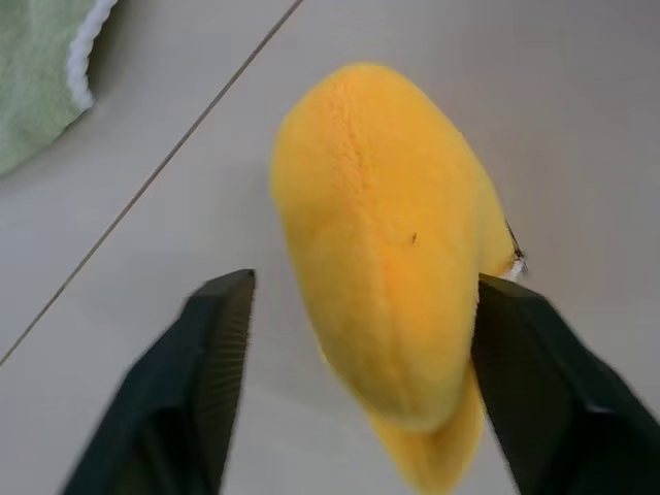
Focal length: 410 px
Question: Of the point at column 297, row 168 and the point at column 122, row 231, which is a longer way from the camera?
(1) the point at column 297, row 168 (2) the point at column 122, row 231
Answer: (2) the point at column 122, row 231

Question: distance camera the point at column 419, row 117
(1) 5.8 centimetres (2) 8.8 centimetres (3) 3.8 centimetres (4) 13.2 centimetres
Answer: (2) 8.8 centimetres

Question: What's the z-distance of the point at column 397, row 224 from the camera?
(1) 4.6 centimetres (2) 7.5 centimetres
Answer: (2) 7.5 centimetres

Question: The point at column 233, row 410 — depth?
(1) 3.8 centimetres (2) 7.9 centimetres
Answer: (2) 7.9 centimetres

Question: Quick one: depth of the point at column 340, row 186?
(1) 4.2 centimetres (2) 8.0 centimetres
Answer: (2) 8.0 centimetres

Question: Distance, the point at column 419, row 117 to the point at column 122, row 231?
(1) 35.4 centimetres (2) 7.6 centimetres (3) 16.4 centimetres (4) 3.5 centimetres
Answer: (3) 16.4 centimetres

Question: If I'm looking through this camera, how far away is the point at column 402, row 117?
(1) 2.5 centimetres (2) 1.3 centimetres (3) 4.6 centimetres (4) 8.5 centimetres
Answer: (4) 8.5 centimetres

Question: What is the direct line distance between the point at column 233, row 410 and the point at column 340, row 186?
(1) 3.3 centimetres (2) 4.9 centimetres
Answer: (2) 4.9 centimetres

